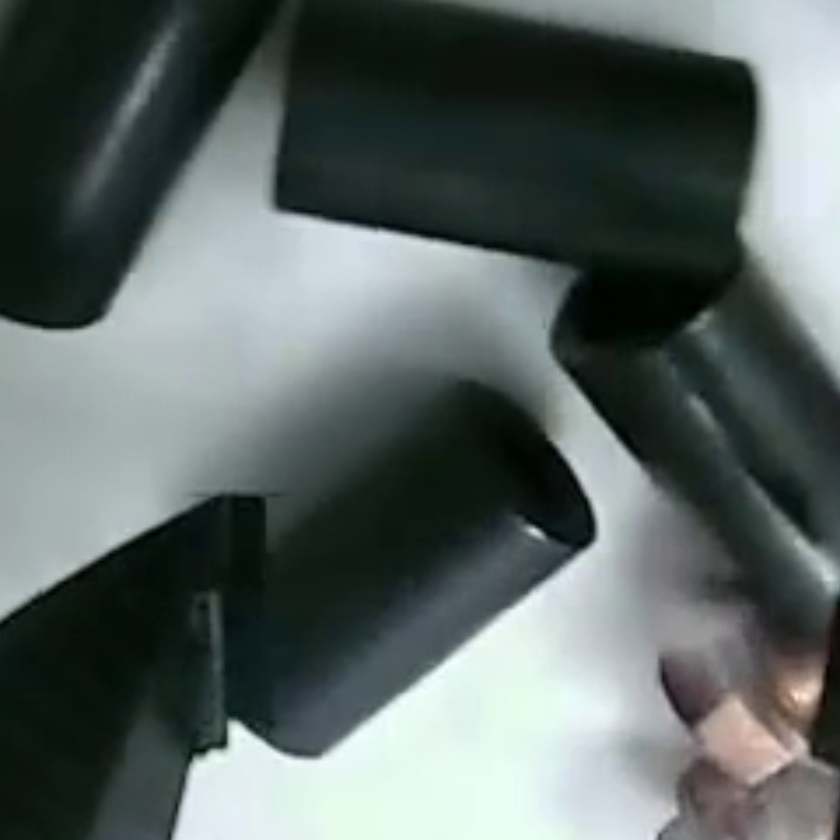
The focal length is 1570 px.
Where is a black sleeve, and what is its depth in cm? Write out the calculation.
Location: (411, 558)
Opposite edges: (229, 679), (544, 434)
Size in the image = √((544 − 229)² + (679 − 434)²) = 399 px
Actual size ≈ 3.4 cm
Depth = focal length × actual size / size in the image = 1570 × 3.4 / 399 = 13.4 cm
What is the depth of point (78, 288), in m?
0.12
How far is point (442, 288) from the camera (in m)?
0.13
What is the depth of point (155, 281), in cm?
13.2
